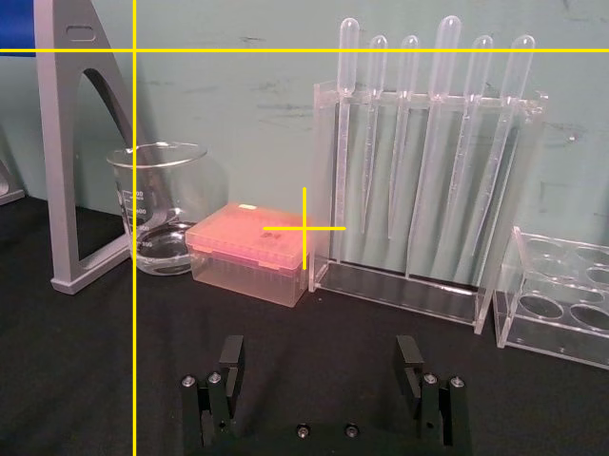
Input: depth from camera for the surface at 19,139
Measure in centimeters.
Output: 52.7 cm.
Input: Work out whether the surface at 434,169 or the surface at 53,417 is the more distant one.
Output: The surface at 434,169.
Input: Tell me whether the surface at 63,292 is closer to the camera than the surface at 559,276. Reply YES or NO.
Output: NO.
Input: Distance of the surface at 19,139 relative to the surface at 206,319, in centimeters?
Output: 43.2 cm.
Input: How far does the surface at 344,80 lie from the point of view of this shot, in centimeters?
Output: 31.7 cm.
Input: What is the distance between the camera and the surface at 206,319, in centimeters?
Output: 32.0 cm.
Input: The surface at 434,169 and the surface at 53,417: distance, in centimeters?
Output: 33.8 cm.
